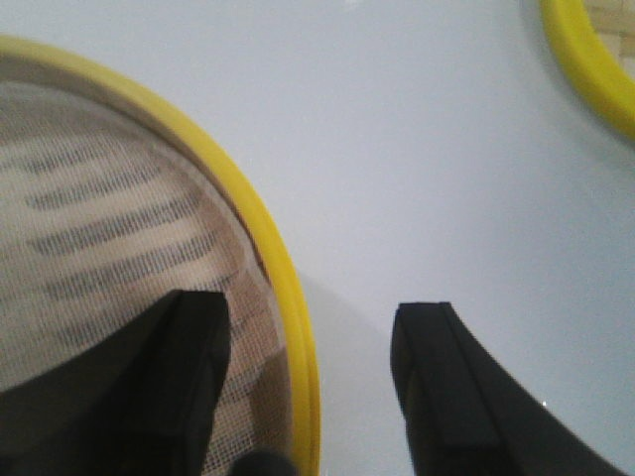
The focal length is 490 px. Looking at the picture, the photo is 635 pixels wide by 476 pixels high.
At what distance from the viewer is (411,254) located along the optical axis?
0.26 metres

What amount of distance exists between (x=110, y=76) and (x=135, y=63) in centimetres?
15.0

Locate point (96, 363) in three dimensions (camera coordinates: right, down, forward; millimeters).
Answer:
(-37, 25, 83)

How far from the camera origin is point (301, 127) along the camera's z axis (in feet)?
0.90

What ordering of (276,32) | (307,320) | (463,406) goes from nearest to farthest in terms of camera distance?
(463,406) → (307,320) → (276,32)

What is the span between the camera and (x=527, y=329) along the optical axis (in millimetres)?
246

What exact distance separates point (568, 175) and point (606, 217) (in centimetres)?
3.0

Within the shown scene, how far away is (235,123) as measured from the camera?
0.27 metres

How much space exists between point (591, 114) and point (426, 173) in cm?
10.6

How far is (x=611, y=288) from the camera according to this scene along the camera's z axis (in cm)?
25.4

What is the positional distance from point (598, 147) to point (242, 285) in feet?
0.75

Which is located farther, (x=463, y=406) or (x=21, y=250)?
(x=21, y=250)

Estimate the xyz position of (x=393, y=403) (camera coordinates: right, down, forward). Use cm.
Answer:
(3.6, 8.9, 23.3)

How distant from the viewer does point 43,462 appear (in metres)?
0.06

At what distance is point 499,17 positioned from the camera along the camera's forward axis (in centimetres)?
30.1

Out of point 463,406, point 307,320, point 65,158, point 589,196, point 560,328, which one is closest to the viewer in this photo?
point 463,406

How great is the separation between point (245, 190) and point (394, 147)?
5.92 inches

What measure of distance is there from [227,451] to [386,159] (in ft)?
0.56

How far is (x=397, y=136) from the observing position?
274mm

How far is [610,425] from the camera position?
0.767 feet

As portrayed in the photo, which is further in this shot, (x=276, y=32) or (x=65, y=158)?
(x=276, y=32)

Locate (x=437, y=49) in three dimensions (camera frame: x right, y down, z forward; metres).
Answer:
(0.071, -0.100, 0.292)
